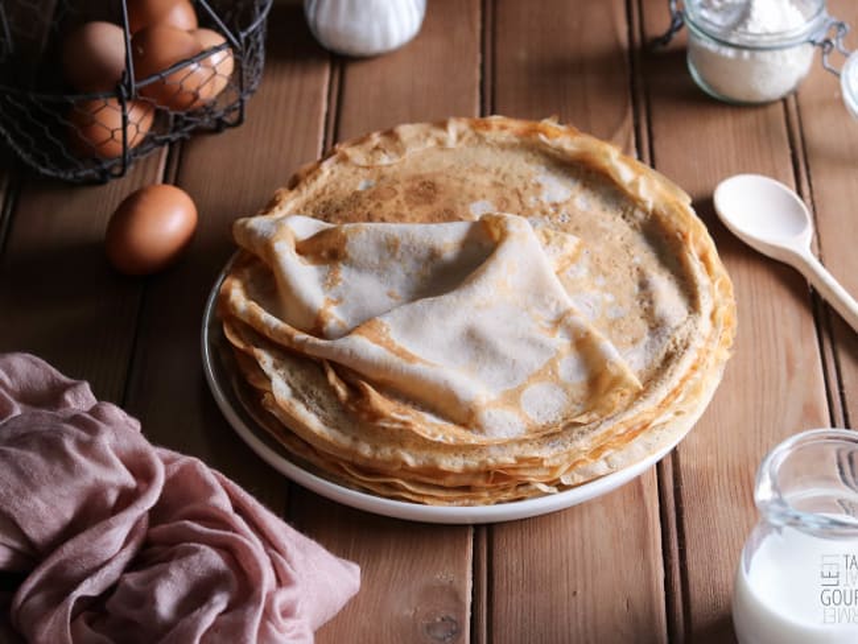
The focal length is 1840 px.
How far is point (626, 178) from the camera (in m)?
0.985
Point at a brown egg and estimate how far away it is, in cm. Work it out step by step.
Location: (149, 228)
Endpoints: (112, 264), (188, 194)
Size in the image = √((188 - 112)² + (264 - 194)²) = 103 px
True size ≈ 5.6 cm
Depth = focal length × true size / size in the image = 1840 × 5.6 / 103 = 100.0 cm
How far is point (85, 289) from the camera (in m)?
1.024
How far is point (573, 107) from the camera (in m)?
1.119
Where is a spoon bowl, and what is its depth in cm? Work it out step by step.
Location: (763, 214)
Endpoints: (718, 185), (809, 243)
Size in the image = √((809 - 718)² + (243 - 185)²) = 108 px
True size ≈ 6.0 cm
Depth = focal length × true size / size in the image = 1840 × 6.0 / 108 = 102.2 cm
